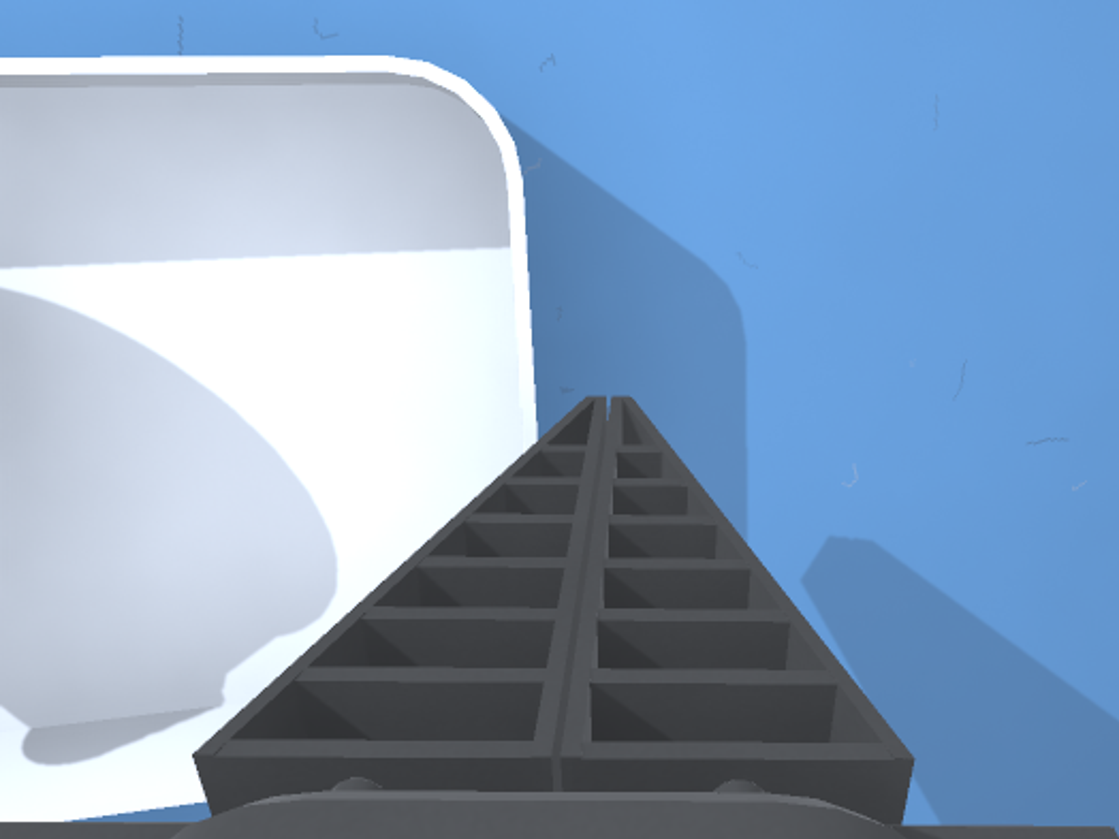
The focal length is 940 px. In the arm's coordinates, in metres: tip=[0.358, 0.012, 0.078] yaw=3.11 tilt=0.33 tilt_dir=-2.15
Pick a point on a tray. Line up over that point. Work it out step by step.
Tray: at (231, 385)
Where the gripper would land: (590, 386)
Error right in the picture ~ -0.072 m
Error up in the picture ~ 0.004 m
Picture right, in the arm's axes = (cos(yaw), sin(yaw)) = (cos(3.11), sin(3.11)) = (-1.000, 0.032)
Picture up, in the arm's axes = (-sin(yaw), cos(yaw)) = (-0.032, -1.000)
Move = error right * picture right + error up * picture up = -0.072 * (-1.000, 0.032) + 0.004 * (-0.032, -1.000) = (0.072, -0.006) m
Goal = tip + move = (0.358, 0.012) + (0.072, -0.006) = (0.430, 0.006) m
Distance to move = sqrt(0.072**2 + (-0.006)**2) = 0.072 m
Already lined up (within 0.02 m)? 0.072 >= 0.02, so no
